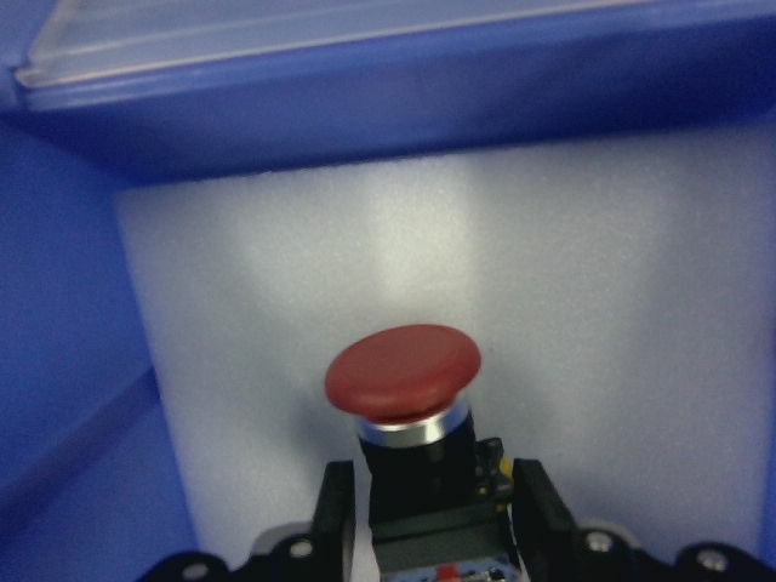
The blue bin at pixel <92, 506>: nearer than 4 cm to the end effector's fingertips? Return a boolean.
false
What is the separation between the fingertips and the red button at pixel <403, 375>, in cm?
My estimate: 5.0 cm.
